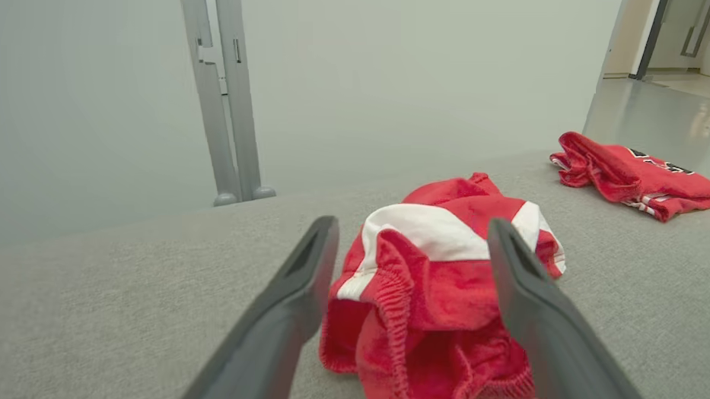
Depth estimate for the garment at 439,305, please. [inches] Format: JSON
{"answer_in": 6.6}
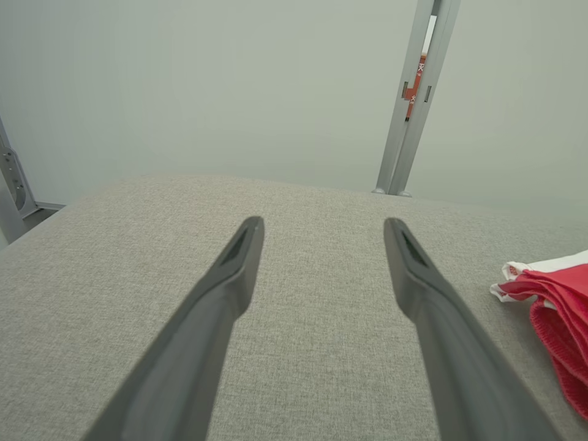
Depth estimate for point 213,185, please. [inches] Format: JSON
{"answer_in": 17.1}
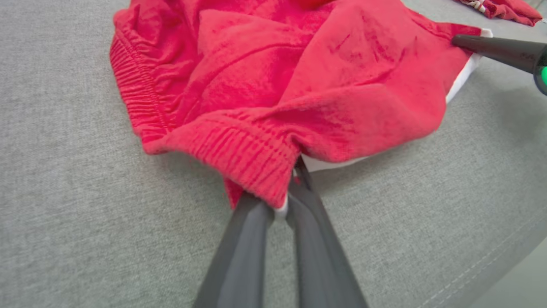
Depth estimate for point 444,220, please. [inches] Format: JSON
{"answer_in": 6.0}
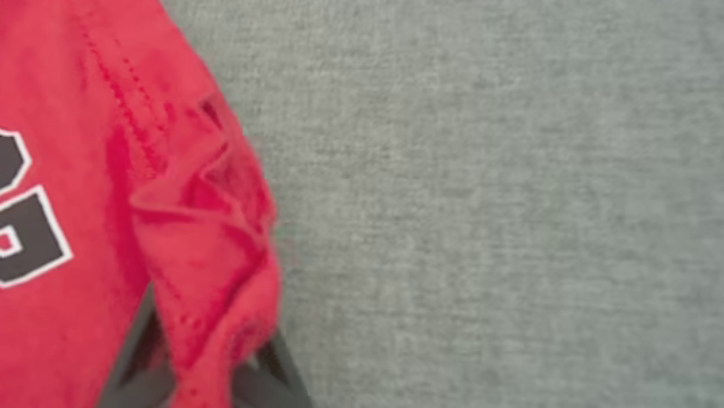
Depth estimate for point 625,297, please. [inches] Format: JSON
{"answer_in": 4.5}
